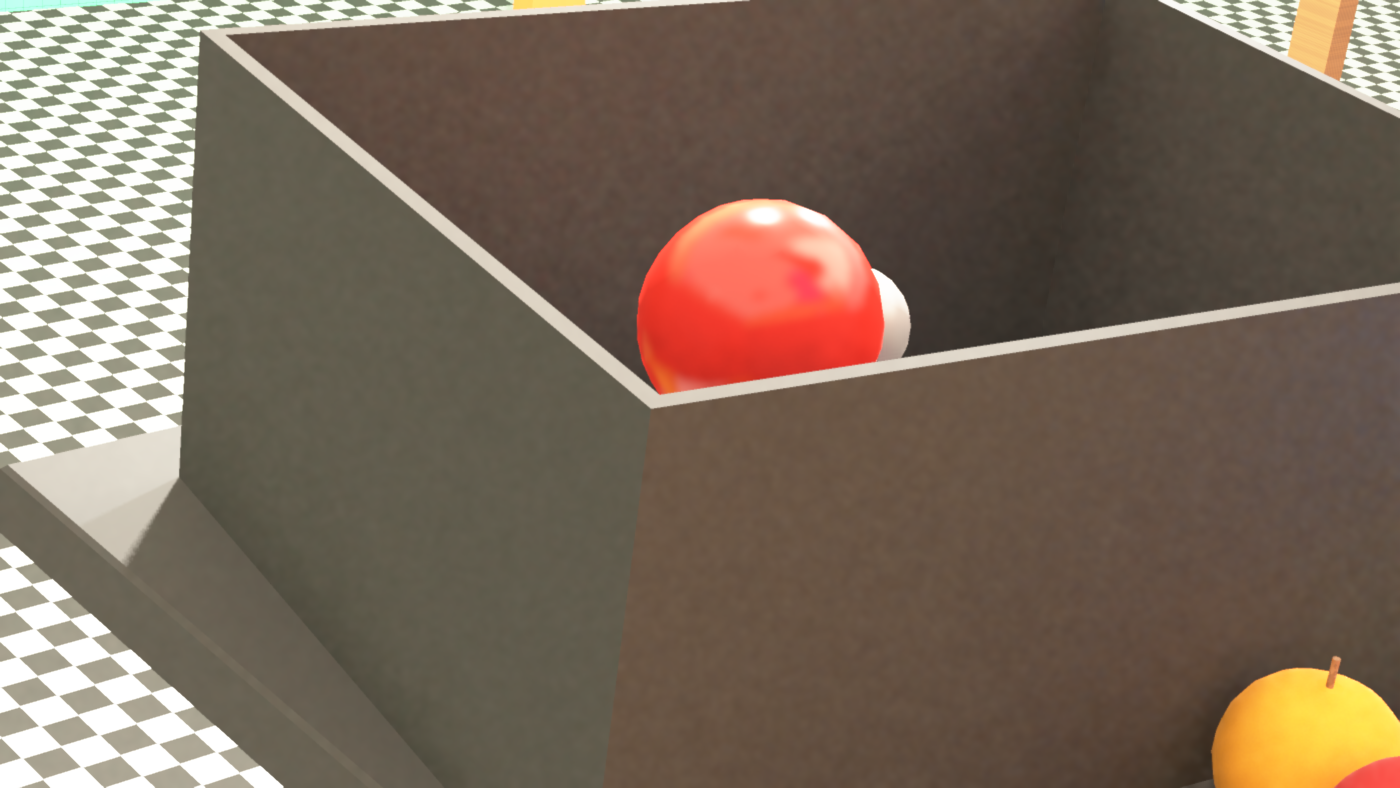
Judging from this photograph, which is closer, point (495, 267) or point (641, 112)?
point (495, 267)

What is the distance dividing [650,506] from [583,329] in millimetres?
348

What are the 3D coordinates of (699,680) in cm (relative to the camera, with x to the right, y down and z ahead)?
(0.0, 7.9, 75.1)

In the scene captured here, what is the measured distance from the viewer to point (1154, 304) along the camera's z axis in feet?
3.69

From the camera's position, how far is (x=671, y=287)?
858mm

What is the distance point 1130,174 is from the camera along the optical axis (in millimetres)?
1128

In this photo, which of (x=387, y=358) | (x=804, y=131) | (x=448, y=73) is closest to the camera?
(x=387, y=358)

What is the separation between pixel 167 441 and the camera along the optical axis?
1019 mm

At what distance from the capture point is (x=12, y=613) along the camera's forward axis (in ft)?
8.00

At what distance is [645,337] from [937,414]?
0.467 feet

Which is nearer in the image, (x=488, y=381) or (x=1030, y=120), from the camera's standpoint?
(x=488, y=381)

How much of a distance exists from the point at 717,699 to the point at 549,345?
10.9 cm

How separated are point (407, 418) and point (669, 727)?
0.14 metres

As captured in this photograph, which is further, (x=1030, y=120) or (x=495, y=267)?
(x=1030, y=120)

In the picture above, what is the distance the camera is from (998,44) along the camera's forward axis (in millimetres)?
1106

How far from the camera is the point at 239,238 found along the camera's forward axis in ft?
3.01

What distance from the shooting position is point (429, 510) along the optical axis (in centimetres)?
82.0

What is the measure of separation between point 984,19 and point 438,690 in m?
0.41

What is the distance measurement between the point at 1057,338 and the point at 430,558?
199mm

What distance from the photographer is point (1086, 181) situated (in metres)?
1.15

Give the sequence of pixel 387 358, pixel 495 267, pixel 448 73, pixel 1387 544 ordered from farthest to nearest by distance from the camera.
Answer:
pixel 448 73
pixel 1387 544
pixel 387 358
pixel 495 267

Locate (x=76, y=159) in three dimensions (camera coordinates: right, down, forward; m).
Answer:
(-0.779, -0.293, 3.427)

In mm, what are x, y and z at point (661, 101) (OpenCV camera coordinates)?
(-14, -110, 1030)
